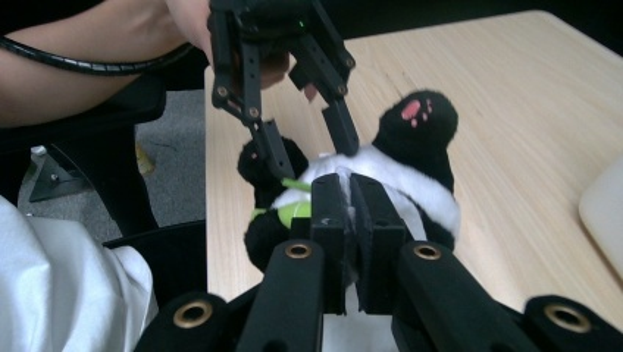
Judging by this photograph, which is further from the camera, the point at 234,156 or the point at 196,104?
the point at 196,104

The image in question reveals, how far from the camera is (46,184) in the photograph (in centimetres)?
123.6

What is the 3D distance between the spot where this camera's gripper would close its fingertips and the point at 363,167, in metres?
0.092

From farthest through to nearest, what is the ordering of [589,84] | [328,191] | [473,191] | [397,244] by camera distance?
[589,84] > [473,191] > [328,191] > [397,244]

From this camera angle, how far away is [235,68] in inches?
8.15

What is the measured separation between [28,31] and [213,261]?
0.902 feet

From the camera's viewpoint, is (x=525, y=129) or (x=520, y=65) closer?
(x=525, y=129)

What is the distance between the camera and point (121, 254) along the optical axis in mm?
394

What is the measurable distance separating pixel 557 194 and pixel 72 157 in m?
0.590

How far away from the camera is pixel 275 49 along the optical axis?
0.718 feet

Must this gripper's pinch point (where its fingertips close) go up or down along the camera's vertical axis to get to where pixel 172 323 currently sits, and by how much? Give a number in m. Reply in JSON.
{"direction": "down", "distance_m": 0.017}

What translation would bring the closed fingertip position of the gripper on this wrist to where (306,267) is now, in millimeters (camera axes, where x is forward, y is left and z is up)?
(-46, 10, -11)

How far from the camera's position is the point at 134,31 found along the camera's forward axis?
29.2cm

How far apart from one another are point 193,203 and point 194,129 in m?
0.411

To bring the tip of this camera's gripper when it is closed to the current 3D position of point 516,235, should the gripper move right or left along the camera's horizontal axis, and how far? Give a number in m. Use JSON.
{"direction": "right", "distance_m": 0.180}

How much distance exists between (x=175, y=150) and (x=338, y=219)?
1395mm

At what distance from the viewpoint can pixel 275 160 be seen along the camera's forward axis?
197mm

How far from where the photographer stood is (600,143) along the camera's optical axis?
0.357 m

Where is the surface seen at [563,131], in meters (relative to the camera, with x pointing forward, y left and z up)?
(0.372, -0.298, 0.054)

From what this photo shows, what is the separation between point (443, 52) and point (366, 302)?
0.509 metres

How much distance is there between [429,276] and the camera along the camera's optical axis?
6.3 centimetres

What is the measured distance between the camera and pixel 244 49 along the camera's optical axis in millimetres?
199

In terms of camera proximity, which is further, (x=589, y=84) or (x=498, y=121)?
(x=589, y=84)

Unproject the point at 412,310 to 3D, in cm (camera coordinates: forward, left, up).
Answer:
(7.0, -2.3, -3.0)

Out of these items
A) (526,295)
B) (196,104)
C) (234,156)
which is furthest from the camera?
(196,104)

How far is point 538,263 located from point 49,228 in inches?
19.50

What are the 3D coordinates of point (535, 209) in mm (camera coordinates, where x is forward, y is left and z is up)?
(308, -219, -31)
